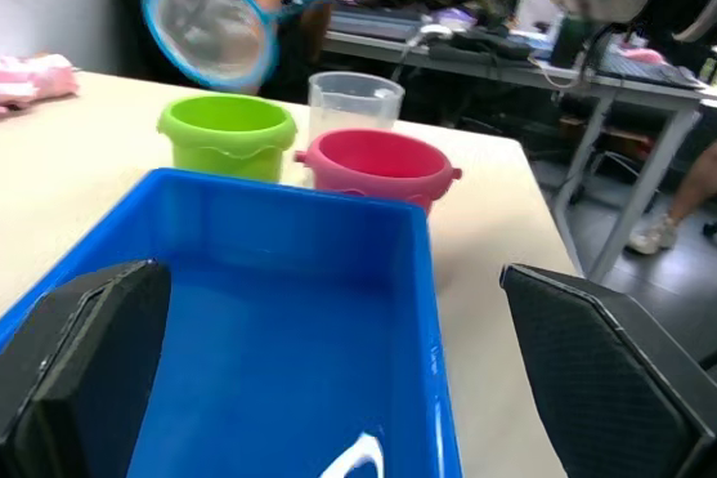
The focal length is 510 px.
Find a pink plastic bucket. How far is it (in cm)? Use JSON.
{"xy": [362, 153], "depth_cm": 45.6}
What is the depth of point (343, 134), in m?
0.441
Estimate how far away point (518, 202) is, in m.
0.580
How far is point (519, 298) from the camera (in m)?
0.095
